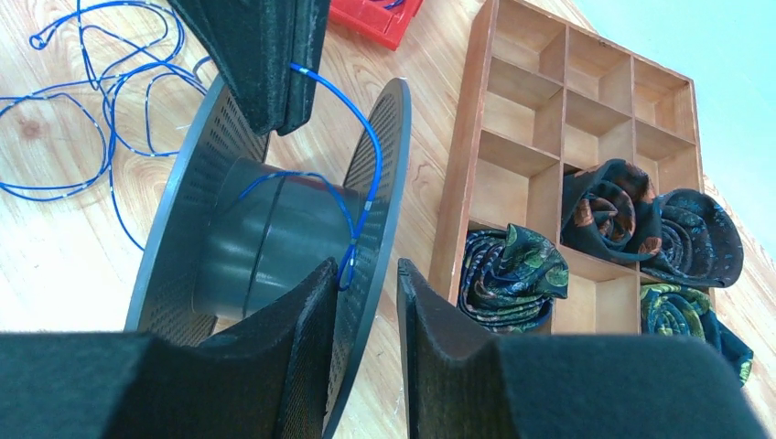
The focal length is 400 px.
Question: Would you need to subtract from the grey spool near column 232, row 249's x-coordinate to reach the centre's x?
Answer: no

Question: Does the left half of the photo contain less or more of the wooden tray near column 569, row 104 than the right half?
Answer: less

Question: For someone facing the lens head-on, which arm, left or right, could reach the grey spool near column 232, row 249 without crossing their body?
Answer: right

